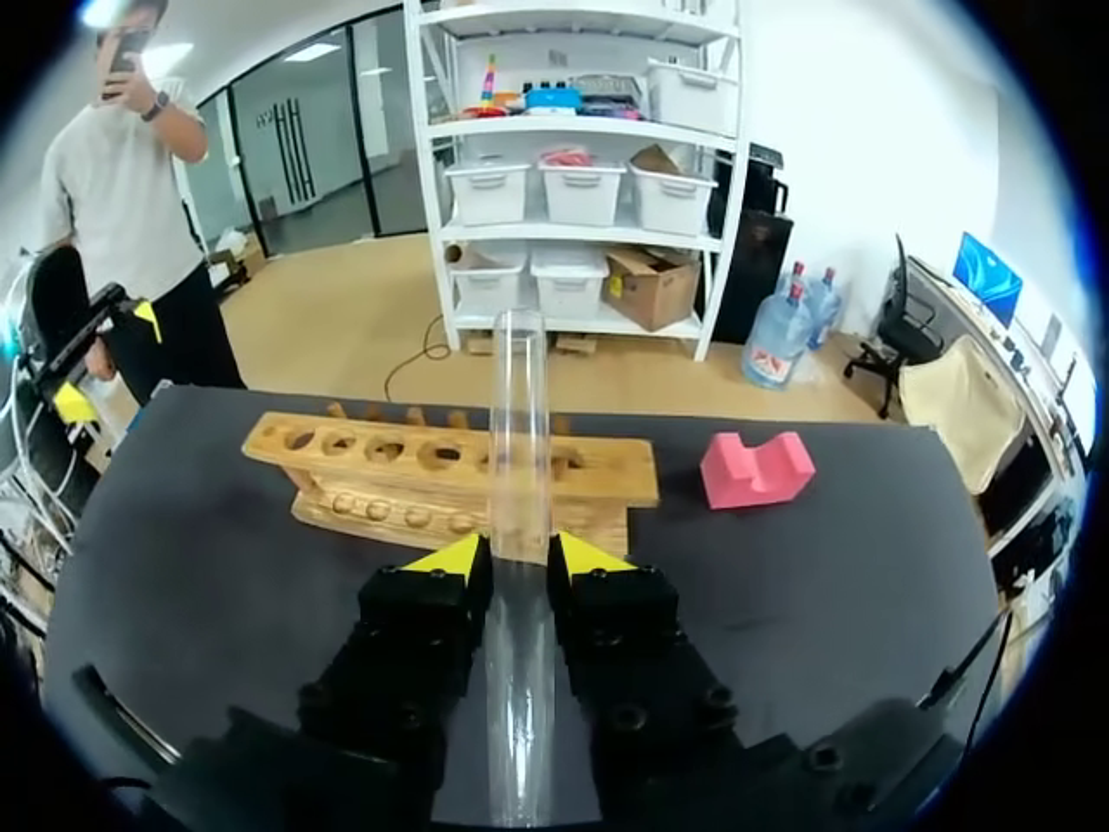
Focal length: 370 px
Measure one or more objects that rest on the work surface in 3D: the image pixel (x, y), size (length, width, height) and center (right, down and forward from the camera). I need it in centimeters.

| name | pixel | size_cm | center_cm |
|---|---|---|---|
| pink foam block | [735, 475] | [8.7, 3.9, 3.9] | [15.3, 4.7, 24.5] |

